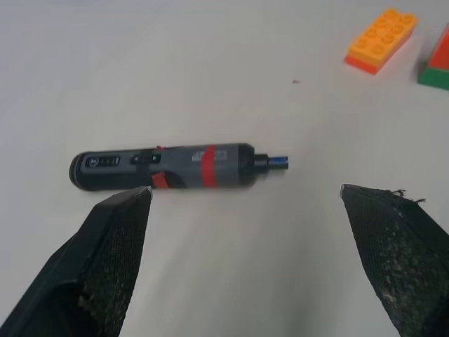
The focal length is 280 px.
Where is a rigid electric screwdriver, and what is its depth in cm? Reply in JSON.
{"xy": [223, 165], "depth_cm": 19.6}
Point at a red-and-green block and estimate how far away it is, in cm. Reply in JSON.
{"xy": [436, 74], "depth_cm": 22.7}
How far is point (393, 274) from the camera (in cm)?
7.2
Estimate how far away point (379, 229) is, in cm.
7.8
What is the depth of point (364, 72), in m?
0.260
